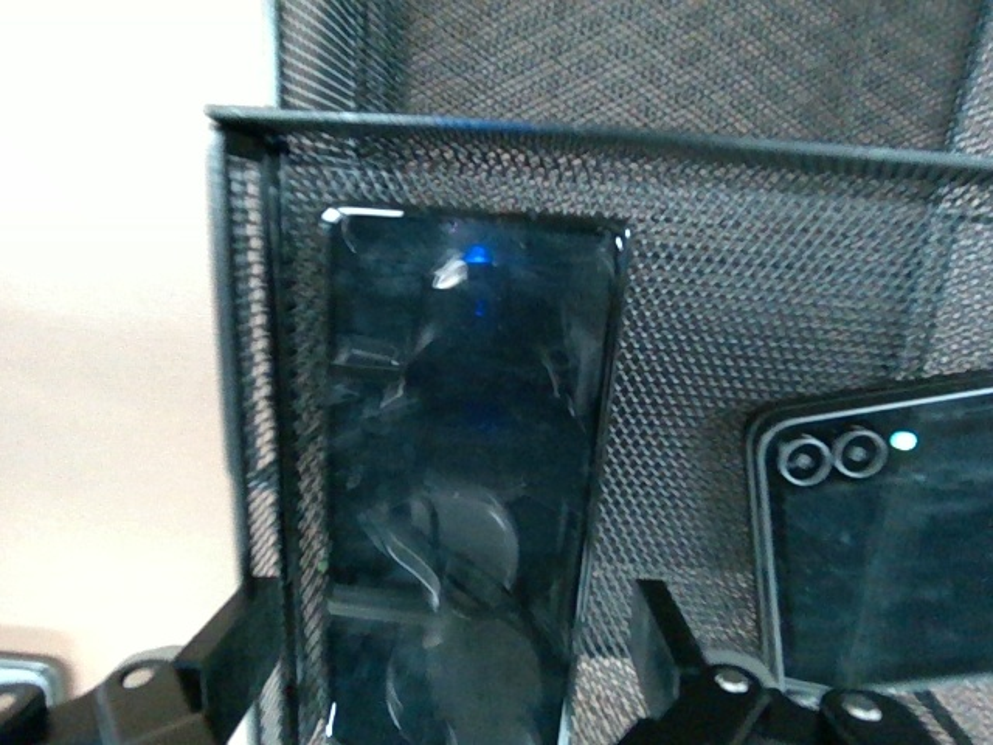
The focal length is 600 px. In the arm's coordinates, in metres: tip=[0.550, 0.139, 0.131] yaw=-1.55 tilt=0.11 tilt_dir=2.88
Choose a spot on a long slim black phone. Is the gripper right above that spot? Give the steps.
Long slim black phone: at (466, 466)
Spot straight below the gripper: (472, 516)
Error right in the image ≈ -0.002 m
Error up in the image ≈ 0.018 m
Image right, in the arm's axes = (cos(yaw), sin(yaw)) = (cos(-1.55), sin(-1.55)) = (0.021, -1.000)
Image up, in the arm's axes = (-sin(yaw), cos(yaw)) = (1.000, 0.021)
Move = error right × image right + error up × image up = -0.002 × (0.021, -1.000) + 0.018 × (1.000, 0.021) = (0.018, 0.002) m
Target = tip + move = (0.550, 0.139) + (0.018, 0.002) = (0.568, 0.141) m
Length of the move = √(0.018² + 0.002²) = 0.018 m
Lined up (within 0.02 m)? 0.018 < 0.02, so yes
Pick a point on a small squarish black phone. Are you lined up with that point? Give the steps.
Small squarish black phone: at (885, 544)
Spot straight below the gripper: (472, 516)
Error right in the image ≈ 0.122 m
Error up in the image ≈ 0.006 m (measured in the arm's xy plane; from this camera angle, the point appears below the landing spot)
Image right, in the arm's axes = (cos(yaw), sin(yaw)) = (cos(-1.55), sin(-1.55)) = (0.021, -1.000)
Image up, in the arm's axes = (-sin(yaw), cos(yaw)) = (1.000, 0.021)
Move = error right × image right + error up × image up = 0.122 × (0.021, -1.000) + 0.006 × (1.000, 0.021) = (0.009, -0.122) m
Target = tip + move = (0.550, 0.139) + (0.009, -0.122) = (0.559, 0.017) m
Length of the move = √(0.009² + (-0.122)²) = 0.122 m
Lined up (within 0.02 m)? 0.122 ≥ 0.02, so no
